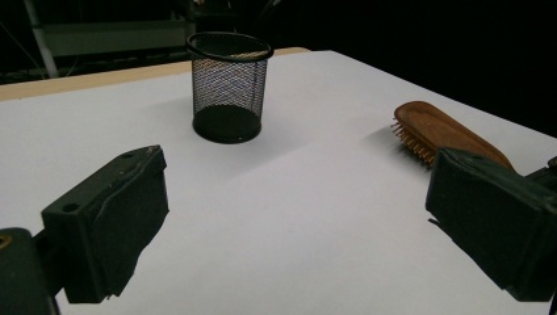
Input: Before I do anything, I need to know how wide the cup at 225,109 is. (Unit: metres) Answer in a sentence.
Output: The cup at 225,109 is approximately 0.075 m in width.
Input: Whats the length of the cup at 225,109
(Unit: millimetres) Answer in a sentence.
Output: The estimated length of the cup at 225,109 is 126 mm.
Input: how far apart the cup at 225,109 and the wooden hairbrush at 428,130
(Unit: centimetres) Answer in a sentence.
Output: Taking depth into account, the cup at 225,109 and the wooden hairbrush at 428,130 are 23.0 cm apart.
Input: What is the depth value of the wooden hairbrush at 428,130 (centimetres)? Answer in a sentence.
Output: Seen from the camera, the wooden hairbrush at 428,130 lies at a depth of 32.5 cm.
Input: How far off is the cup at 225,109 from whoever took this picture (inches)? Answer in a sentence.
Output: The range from the camera to the cup at 225,109 is 11.7 in.
